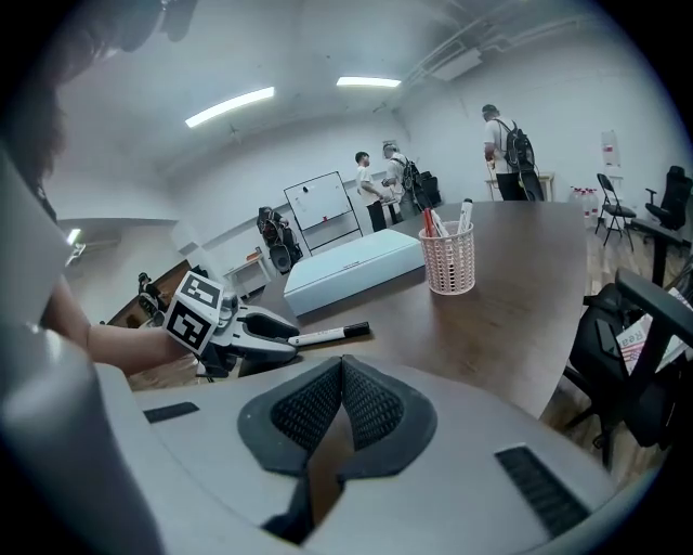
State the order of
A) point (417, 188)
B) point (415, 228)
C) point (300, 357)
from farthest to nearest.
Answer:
point (417, 188) → point (415, 228) → point (300, 357)

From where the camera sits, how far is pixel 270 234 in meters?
2.59

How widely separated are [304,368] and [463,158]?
446.3 cm

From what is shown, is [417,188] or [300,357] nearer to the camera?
[300,357]

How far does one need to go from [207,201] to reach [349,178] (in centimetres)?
310.1

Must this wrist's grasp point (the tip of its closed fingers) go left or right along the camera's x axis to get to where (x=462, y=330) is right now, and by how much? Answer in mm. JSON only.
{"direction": "right", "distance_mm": 158}

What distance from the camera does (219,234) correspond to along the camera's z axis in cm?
286.9

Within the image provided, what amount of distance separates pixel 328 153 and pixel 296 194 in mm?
1233

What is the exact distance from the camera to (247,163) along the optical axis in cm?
269.6

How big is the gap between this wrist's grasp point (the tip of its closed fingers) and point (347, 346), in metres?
0.14

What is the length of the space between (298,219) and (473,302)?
3406 mm

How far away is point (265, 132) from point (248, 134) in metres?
0.37

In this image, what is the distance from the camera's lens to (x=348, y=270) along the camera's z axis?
13.33 inches

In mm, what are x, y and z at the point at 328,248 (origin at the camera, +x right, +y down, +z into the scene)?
(-343, -583, 3605)

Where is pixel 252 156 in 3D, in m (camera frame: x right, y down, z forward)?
(-1.880, -2.442, 2.690)

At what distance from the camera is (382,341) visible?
21.5cm

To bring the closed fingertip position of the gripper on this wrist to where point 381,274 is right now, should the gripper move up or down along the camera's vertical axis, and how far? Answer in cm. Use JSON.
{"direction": "up", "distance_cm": 5.3}

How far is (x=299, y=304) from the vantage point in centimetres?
34.9

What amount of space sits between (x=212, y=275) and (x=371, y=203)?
3557mm

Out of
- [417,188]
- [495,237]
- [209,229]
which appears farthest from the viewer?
[209,229]

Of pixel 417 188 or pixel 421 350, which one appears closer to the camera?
pixel 421 350

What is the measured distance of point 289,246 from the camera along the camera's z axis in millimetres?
2902

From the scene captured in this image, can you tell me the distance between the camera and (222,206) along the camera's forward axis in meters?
2.76

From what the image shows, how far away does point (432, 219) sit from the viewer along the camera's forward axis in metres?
0.26

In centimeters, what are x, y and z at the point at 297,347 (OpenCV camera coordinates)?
(-7.8, 12.0, 25.4)

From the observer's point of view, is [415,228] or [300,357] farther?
[415,228]

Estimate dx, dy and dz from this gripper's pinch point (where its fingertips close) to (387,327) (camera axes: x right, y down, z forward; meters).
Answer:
(0.072, 0.027, 0.129)
